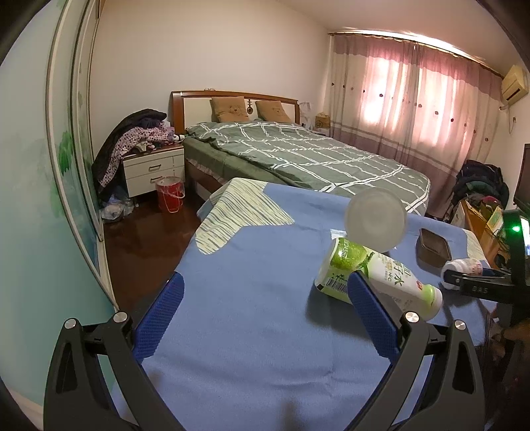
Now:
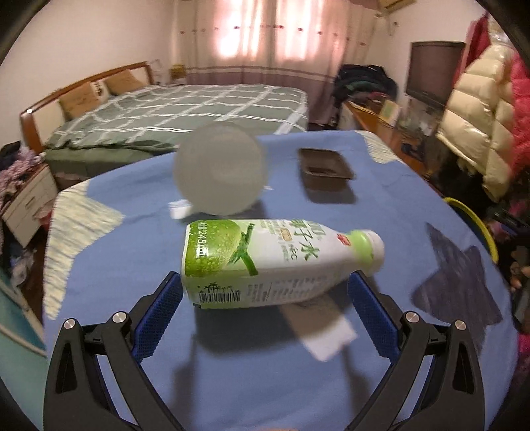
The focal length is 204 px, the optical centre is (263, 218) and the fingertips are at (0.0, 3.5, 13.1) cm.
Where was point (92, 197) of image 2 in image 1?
[268, 195]
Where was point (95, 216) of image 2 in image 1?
[270, 210]
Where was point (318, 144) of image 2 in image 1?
[434, 229]
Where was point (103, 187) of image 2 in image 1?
[281, 194]
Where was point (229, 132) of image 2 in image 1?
[385, 198]
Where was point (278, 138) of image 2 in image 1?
[409, 215]
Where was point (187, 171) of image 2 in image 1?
[352, 214]
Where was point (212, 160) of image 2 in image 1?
[366, 213]
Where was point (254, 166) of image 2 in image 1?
[395, 230]
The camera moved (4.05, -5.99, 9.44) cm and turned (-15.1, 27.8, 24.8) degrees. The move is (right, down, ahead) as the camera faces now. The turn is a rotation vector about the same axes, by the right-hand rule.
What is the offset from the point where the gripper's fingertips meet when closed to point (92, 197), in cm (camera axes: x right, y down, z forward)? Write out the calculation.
Same point in image 1: (268, 195)
Lens distortion: too large to triangulate
Estimated depth ≈ 19.1 cm
Right of the camera ≈ -21.7 cm
Down from the camera ≈ -2.7 cm
From the fingertips = (right, down, depth) - fingertips = (-21.7, -2.7, 19.1) - (0.0, 3.5, 13.1) = (-21.7, -6.2, 6.0) cm
Between the fingers? no
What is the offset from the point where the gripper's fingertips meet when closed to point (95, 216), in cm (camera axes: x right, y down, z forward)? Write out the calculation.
Same point in image 1: (270, 210)
Lens distortion: too large to triangulate
Estimated depth ≈ 18.0 cm
Right of the camera ≈ -19.7 cm
Down from the camera ≈ -0.2 cm
From the fingertips = (right, down, depth) - fingertips = (-19.7, -0.2, 18.0) - (0.0, 3.5, 13.1) = (-19.7, -3.7, 4.9) cm
Between the fingers? no
